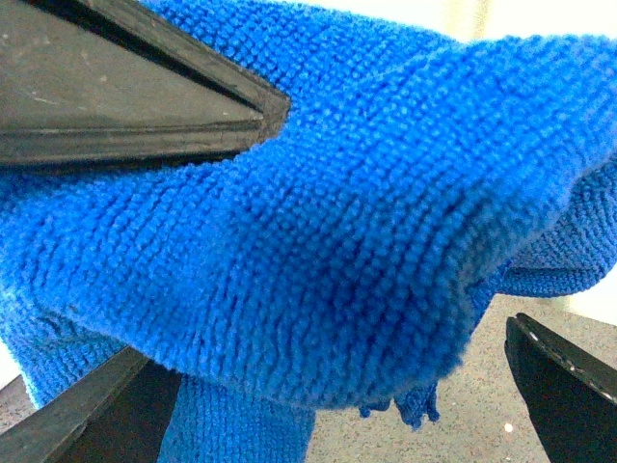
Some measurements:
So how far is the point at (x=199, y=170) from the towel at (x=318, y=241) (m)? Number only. 0.026
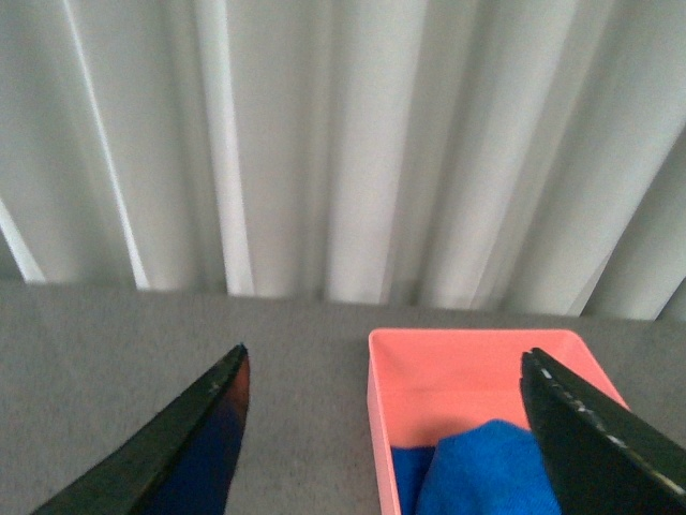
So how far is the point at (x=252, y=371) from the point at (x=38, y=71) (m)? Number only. 0.439
